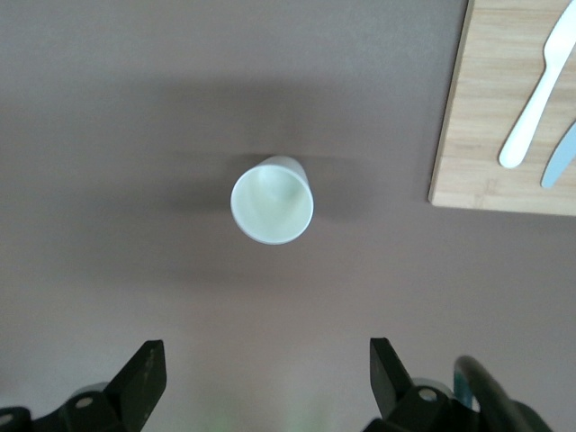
From this vantage point, how far off is pixel [157, 361], in cm? Tell me briefly.
=> The depth is 14.0 centimetres.
Give me the depth of pixel [106, 118]. Answer in cm. Tell me briefly.
=> It's 37.9 centimetres away.
Give me the range from the camera to pixel [524, 407]. Answer in cm. Tell me briefly.
=> Roughly 9.6 centimetres from the viewpoint.
